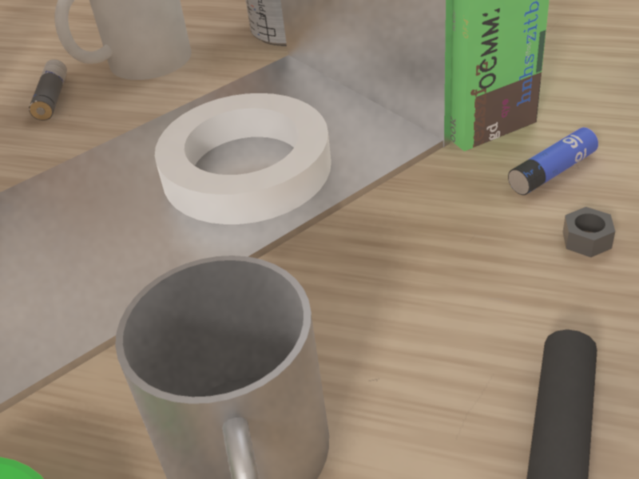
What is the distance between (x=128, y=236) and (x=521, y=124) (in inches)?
10.89

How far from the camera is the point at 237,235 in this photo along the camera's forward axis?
19.23 inches

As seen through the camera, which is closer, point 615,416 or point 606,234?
point 615,416

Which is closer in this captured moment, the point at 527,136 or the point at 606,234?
the point at 606,234

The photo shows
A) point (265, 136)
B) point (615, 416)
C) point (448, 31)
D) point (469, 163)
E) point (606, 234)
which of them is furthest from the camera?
point (265, 136)

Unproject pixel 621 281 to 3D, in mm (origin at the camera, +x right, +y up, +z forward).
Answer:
(167, -23, 438)

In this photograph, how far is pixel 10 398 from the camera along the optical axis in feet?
1.345

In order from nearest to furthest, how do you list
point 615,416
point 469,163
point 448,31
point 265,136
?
point 615,416, point 448,31, point 469,163, point 265,136

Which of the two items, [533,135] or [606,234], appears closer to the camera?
[606,234]

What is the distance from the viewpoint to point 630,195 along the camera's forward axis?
1.610 feet

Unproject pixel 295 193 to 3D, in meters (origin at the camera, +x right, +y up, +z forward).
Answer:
(-0.015, 0.029, 0.496)

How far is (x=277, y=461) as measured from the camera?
0.331m

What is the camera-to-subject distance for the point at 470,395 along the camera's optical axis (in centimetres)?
39.1

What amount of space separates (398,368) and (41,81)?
1.293 ft

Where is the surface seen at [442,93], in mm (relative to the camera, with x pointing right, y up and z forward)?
(81, 96, 519)

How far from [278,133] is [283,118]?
17mm

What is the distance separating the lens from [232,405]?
297 millimetres

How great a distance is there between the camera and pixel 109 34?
2.083 feet

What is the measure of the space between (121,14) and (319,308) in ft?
1.033

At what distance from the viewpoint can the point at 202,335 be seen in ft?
1.243

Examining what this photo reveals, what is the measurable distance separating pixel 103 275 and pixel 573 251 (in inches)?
10.86

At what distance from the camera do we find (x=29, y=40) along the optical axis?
73.0cm

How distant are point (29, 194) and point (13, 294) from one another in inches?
3.86
